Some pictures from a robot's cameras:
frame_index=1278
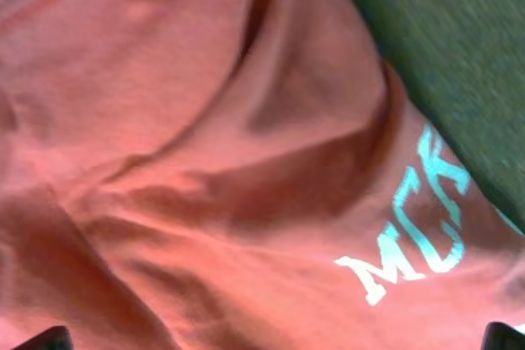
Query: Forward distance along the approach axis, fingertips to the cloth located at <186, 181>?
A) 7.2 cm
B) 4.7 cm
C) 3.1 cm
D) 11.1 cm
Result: A
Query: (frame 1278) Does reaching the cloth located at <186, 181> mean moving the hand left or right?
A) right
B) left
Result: B
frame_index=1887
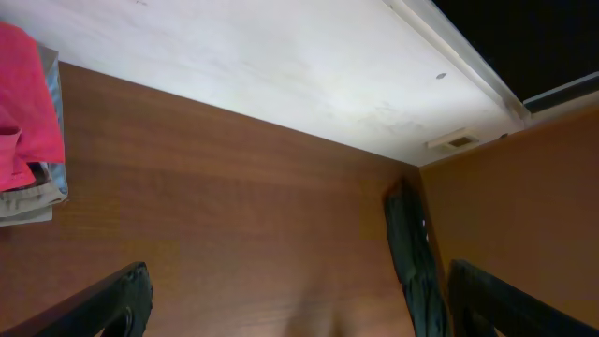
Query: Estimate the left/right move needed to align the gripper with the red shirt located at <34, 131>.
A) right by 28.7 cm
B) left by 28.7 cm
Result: B
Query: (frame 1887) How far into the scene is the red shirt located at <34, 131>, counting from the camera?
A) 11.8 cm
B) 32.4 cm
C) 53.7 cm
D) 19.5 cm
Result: B
